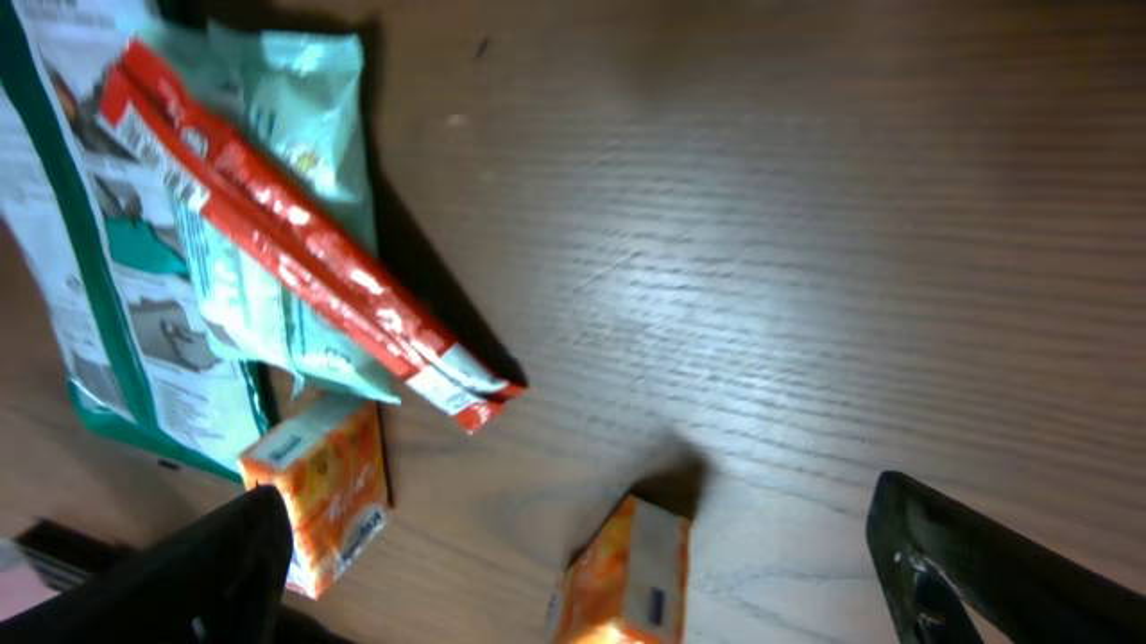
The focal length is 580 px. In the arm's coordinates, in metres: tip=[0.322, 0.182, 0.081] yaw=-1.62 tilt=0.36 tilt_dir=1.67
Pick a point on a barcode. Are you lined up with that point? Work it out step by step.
Barcode: pixel (133, 131)
Going straight down, the gripper lands at: (679, 299)
Gap right in the picture ≈ -0.154 m
Gap up in the picture ≈ 0.045 m
Picture right, in the arm's axes = (cos(yaw), sin(yaw)) = (cos(-1.62), sin(-1.62)) = (-0.049, -0.999)
Picture up, in the arm's axes = (-sin(yaw), cos(yaw)) = (0.999, -0.049)
Move = gap right * picture right + gap up * picture up = -0.154 * (-0.049, -0.999) + 0.045 * (0.999, -0.049) = (0.053, 0.152) m
Goal = tip + move = (0.322, 0.182) + (0.053, 0.152) = (0.375, 0.334) m
Length of the move = sqrt(0.053^2 + 0.152^2) = 0.161 m
Lined up (within 0.02 m)? 0.161 >= 0.02, so no
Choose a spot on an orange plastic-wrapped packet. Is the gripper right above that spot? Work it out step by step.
Orange plastic-wrapped packet: pixel (618, 598)
Going straight down, the gripper lands at: (679, 299)
Gap right in the picture ≈ -0.003 m
Gap up in the picture ≈ -0.085 m
Picture right, in the arm's axes = (cos(yaw), sin(yaw)) = (cos(-1.62), sin(-1.62)) = (-0.049, -0.999)
Picture up, in the arm's axes = (-sin(yaw), cos(yaw)) = (0.999, -0.049)
Move = gap right * picture right + gap up * picture up = -0.003 * (-0.049, -0.999) + (-0.085) * (0.999, -0.049) = (-0.085, 0.007) m
Goal = tip + move = (0.322, 0.182) + (-0.085, 0.007) = (0.237, 0.189) m
Length of the move = sqrt((-0.085)^2 + 0.007^2) = 0.085 m
Lined up (within 0.02 m)? 0.085 >= 0.02, so no
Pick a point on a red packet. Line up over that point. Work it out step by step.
Red packet: pixel (233, 186)
Going straight down, the gripper lands at: (679, 299)
Gap right in the picture ≈ -0.127 m
Gap up in the picture ≈ 0.031 m
Picture right, in the arm's axes = (cos(yaw), sin(yaw)) = (cos(-1.62), sin(-1.62)) = (-0.049, -0.999)
Picture up, in the arm's axes = (-sin(yaw), cos(yaw)) = (0.999, -0.049)
Move = gap right * picture right + gap up * picture up = -0.127 * (-0.049, -0.999) + 0.031 * (0.999, -0.049) = (0.037, 0.125) m
Goal = tip + move = (0.322, 0.182) + (0.037, 0.125) = (0.359, 0.307) m
Length of the move = sqrt(0.037^2 + 0.125^2) = 0.130 m
Lined up before moving (within 0.02 m)? 0.130 >= 0.02, so no
